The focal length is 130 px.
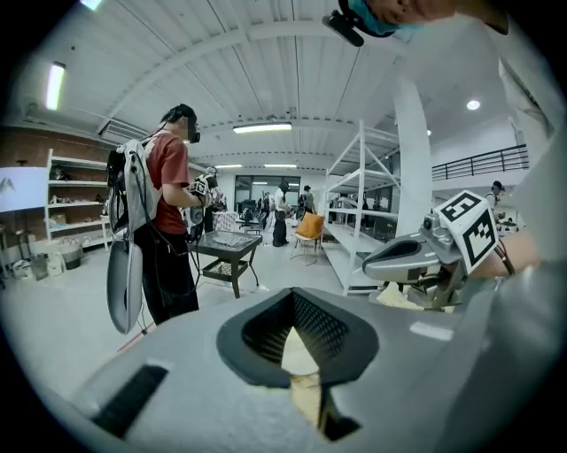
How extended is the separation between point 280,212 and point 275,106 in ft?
7.556

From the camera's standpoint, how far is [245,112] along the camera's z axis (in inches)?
88.80

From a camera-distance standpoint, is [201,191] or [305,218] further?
[305,218]

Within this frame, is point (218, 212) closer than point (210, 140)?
Yes

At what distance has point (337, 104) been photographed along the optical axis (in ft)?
6.161

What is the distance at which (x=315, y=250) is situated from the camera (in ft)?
10.478

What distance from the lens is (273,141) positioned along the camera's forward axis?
3587 millimetres

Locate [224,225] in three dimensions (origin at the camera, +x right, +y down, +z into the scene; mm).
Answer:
(-1356, 49, 2687)

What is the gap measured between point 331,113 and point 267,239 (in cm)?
351.5

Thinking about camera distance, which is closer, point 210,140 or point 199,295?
point 199,295

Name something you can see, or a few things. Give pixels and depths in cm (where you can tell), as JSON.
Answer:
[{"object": "small black table", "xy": [221, 248], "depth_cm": 95.8}, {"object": "red shirt", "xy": [166, 208]}]

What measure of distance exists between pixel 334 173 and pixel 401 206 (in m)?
2.048

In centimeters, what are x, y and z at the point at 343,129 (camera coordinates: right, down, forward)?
(117.5, -200.3, 240.2)

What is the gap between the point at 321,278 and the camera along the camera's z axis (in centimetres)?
193.8

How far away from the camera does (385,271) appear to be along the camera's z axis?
6.02 inches

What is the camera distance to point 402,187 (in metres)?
1.122

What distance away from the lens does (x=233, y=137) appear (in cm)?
329.9

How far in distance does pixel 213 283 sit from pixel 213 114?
3263 millimetres
